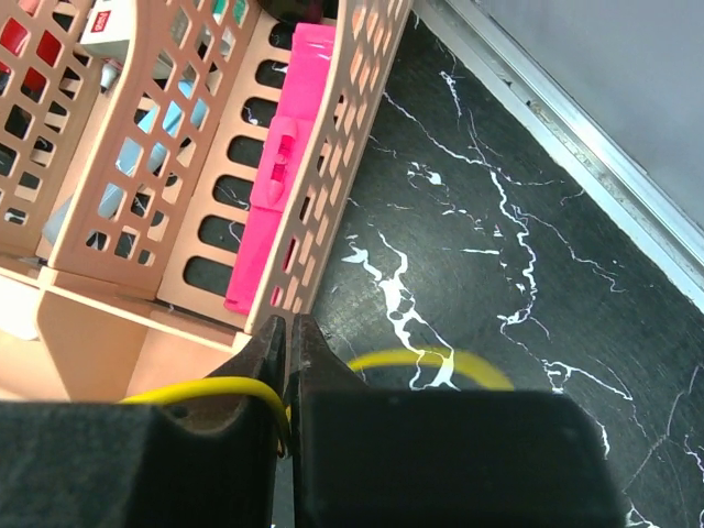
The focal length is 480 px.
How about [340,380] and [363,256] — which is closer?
[340,380]

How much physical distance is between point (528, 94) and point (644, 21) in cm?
6.1

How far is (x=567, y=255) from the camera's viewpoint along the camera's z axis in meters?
0.24

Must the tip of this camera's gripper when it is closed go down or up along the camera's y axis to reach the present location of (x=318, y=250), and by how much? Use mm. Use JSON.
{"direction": "up", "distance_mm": 26}

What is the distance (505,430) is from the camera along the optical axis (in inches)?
1.30

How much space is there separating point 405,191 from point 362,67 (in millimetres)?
70

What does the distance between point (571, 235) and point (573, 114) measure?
0.221 ft

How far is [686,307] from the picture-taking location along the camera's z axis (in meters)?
0.24

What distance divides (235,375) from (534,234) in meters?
0.20

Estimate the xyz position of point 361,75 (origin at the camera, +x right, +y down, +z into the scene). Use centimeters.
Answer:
(0.4, -8.4, 21.4)

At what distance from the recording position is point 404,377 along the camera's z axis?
23.8cm

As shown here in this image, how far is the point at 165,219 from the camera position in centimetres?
24.4

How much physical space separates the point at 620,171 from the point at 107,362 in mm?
274

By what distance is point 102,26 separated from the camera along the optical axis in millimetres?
237

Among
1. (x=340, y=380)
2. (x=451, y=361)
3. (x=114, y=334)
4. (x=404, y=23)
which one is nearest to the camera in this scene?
(x=340, y=380)

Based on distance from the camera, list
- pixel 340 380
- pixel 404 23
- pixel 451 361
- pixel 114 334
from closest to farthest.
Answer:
1. pixel 340 380
2. pixel 114 334
3. pixel 451 361
4. pixel 404 23

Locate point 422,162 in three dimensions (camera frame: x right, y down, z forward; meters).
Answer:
(0.037, -0.054, 0.256)

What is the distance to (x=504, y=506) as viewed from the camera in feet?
0.10

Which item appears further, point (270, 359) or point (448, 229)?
point (448, 229)

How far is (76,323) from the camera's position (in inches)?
7.34

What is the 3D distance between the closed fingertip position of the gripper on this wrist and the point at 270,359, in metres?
0.04

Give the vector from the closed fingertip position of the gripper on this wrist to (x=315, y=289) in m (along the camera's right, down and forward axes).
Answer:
(0.001, -0.006, 0.093)

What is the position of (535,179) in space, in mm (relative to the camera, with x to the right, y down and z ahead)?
(93, -43, 251)

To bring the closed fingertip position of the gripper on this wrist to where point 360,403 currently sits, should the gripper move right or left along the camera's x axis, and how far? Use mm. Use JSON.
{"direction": "right", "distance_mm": 21}

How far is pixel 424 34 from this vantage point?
0.880 feet

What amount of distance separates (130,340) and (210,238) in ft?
0.22

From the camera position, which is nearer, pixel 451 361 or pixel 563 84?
pixel 451 361
